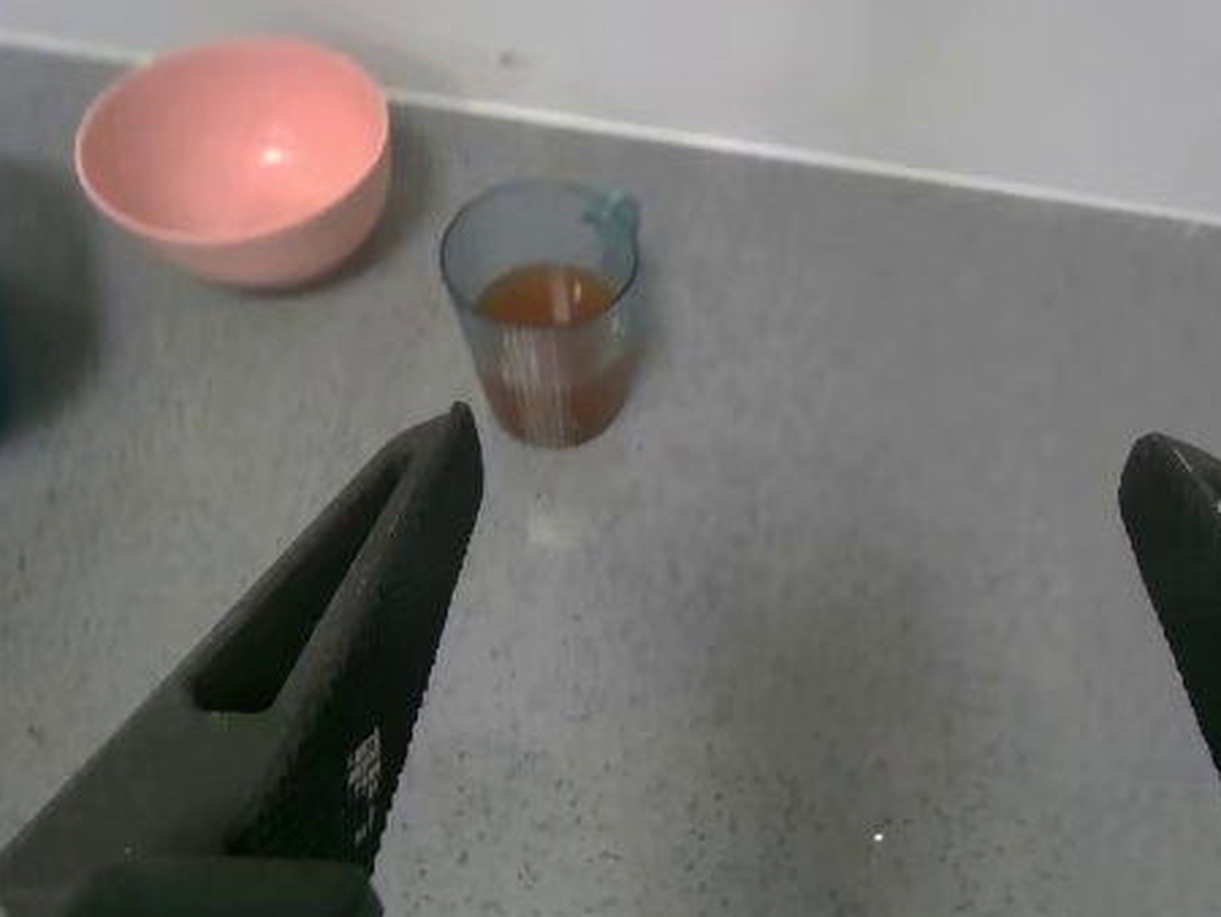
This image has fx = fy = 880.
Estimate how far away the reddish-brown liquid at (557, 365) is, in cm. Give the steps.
Actual span ≈ 8.9 cm
Edge pixels: (549, 265), (564, 447)
Span in pixels = √((564 - 549)² + (447 - 265)²) = 183 px
Depth = focal length × actual span / span in pixels = 880 × 8.9 / 183 = 42.8 cm
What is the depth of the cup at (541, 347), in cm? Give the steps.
Actual span ≈ 12.5 cm
Edge pixels: (538, 182), (544, 445)
Span in pixels = √((544 - 538)² + (445 - 182)²) = 263 px
Depth = focal length × actual span / span in pixels = 880 × 12.5 / 263 = 41.8 cm
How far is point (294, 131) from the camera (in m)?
0.491
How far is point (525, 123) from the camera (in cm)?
56.9
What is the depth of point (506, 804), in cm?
37.1
